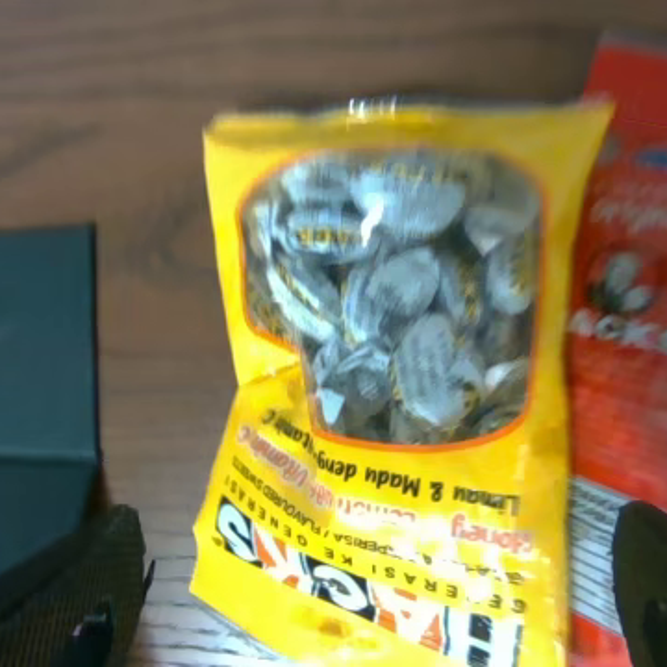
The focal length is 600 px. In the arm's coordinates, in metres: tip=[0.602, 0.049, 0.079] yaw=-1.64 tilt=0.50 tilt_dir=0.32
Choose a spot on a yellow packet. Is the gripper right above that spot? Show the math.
Yellow packet: pixel (382, 519)
Where the gripper would land: (409, 488)
Gap right in the image ≈ -0.006 m
Gap up in the image ≈ -0.007 m
Image right, in the arm's axes = (cos(yaw), sin(yaw)) = (cos(-1.64), sin(-1.64)) = (-0.069, -0.998)
Image up, in the arm's axes = (-sin(yaw), cos(yaw)) = (0.998, -0.069)
Move = gap right · image right + gap up · image up = -0.006 · (-0.069, -0.998) + (-0.007) · (0.998, -0.069) = (-0.007, 0.006) m
Target = tip + move = (0.602, 0.049) + (-0.007, 0.006) = (0.595, 0.055) m
Length of the move = √((-0.007)² + 0.006²) = 0.009 m
Lined up (within 0.02 m)? 0.009 < 0.02, so yes
